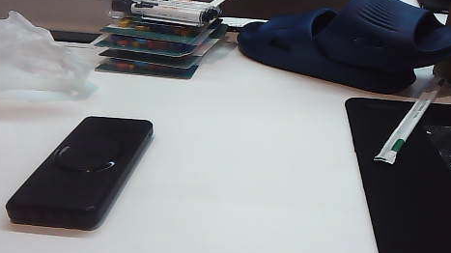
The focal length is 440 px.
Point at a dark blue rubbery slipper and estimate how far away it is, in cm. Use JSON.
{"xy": [355, 37], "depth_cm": 55.7}
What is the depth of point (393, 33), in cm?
53.8
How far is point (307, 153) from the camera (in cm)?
43.6
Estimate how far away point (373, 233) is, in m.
0.34
